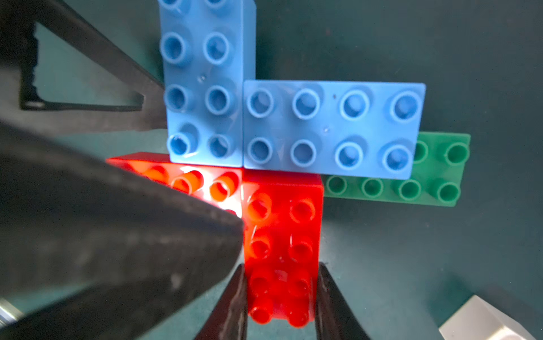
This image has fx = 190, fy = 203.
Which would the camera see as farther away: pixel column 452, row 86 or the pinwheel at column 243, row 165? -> Pixel column 452, row 86 is more distant.
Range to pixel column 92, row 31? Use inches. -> Roughly 3.2in from the viewpoint.
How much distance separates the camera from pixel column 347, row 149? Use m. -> That's 0.071m.
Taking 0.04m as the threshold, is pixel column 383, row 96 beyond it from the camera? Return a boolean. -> true
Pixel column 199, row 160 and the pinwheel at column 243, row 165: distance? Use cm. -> Approximately 1.9cm.
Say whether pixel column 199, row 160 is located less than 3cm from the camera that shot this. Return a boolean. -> false
